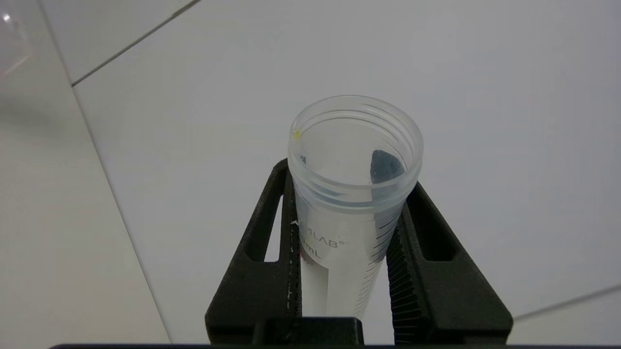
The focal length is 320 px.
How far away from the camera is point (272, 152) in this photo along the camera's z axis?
0.31 meters

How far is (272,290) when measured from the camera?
0.332 ft

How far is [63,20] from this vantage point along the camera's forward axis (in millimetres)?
376

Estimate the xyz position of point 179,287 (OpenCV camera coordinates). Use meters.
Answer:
(-0.143, 0.117, 0.338)

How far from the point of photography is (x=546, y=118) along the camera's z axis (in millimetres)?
255

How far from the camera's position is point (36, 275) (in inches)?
9.96

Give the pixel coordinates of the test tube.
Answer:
(353, 194)

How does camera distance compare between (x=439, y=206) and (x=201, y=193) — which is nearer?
(x=439, y=206)

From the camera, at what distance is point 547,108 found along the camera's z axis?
0.26 meters

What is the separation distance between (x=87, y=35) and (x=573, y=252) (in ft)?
1.76

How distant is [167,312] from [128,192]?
5.53 inches

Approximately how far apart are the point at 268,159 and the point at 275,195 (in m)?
0.17

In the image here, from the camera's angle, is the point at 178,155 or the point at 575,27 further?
the point at 178,155

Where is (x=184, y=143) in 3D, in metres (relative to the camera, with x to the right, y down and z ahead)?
(-0.136, -0.037, 0.334)

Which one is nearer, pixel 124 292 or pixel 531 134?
pixel 531 134

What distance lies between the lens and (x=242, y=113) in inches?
12.51

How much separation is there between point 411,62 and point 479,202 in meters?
0.14

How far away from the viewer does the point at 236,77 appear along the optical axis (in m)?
0.32
